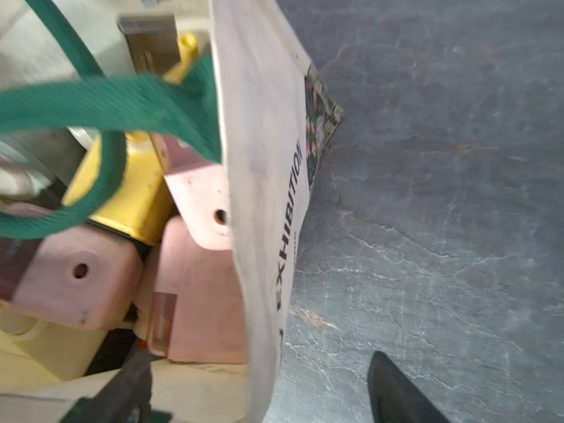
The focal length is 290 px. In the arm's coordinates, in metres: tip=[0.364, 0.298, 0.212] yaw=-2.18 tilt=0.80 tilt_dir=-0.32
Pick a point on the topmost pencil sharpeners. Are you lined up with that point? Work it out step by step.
Topmost pencil sharpeners: at (74, 276)
Going straight down, the gripper lands at: (314, 327)
Offset right in the picture ≈ -0.113 m
Offset up in the picture ≈ 0.032 m
Picture right, in the arm's axes = (cos(yaw), sin(yaw)) = (cos(-2.18), sin(-2.18)) = (-0.572, -0.820)
Picture up, in the arm's axes = (-sin(yaw), cos(yaw)) = (0.820, -0.572)
Move = offset right × picture right + offset up × picture up = -0.113 × (-0.572, -0.820) + 0.032 × (0.820, -0.572) = (0.091, 0.074) m
Goal = tip + move = (0.364, 0.298) + (0.091, 0.074) = (0.455, 0.372) m
Distance to move = √(0.091² + 0.074²) = 0.117 m
Lined up (within 0.02 m)? 0.117 ≥ 0.02, so no
